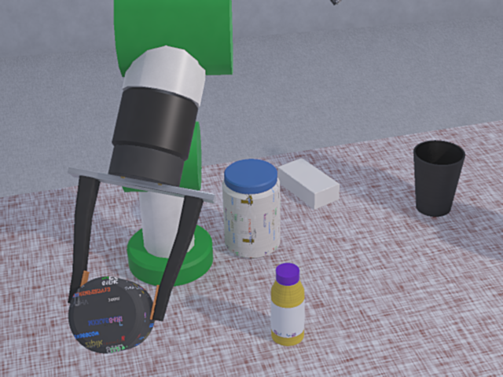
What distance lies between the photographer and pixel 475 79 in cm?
334.2

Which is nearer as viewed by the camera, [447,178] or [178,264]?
[178,264]

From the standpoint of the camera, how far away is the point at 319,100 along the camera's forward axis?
3.229 metres

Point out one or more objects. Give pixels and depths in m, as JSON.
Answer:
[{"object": "box", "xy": [308, 183], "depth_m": 1.398}]

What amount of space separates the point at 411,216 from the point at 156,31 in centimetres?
70.6

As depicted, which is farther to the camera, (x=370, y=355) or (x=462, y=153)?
(x=462, y=153)

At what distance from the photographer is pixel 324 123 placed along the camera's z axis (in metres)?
3.076

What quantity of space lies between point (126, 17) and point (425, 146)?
27.95 inches

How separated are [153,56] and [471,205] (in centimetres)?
76.5

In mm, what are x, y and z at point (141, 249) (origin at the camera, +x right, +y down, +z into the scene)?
(-156, 87, 1253)

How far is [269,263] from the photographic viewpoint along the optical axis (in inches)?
50.23

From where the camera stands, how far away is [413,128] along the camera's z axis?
3034 mm

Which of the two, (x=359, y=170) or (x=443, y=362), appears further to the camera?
(x=359, y=170)

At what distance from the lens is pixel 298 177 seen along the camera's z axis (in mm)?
1414

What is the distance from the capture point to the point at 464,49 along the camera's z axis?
141.02 inches

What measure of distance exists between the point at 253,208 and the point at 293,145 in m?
1.734

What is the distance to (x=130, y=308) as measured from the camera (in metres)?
0.733

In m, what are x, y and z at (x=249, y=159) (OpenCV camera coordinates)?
(-0.003, -0.042, 1.276)
